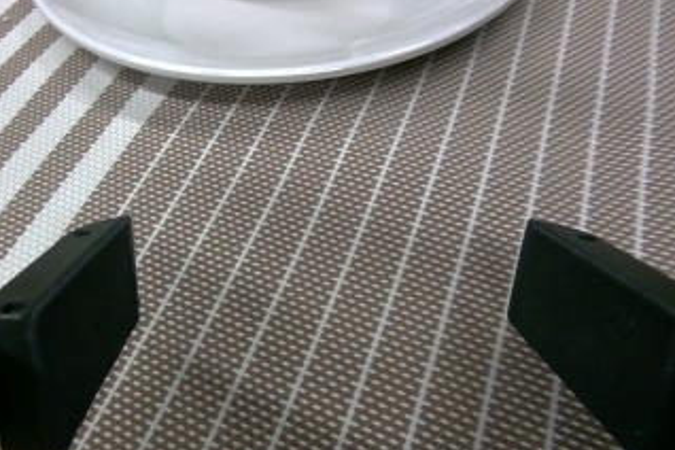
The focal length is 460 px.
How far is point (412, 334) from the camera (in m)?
0.107
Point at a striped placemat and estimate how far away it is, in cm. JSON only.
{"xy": [338, 253], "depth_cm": 11.9}
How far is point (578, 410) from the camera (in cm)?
9.5
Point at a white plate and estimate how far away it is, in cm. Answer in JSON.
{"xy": [274, 30], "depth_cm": 16.1}
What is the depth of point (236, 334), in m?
0.110
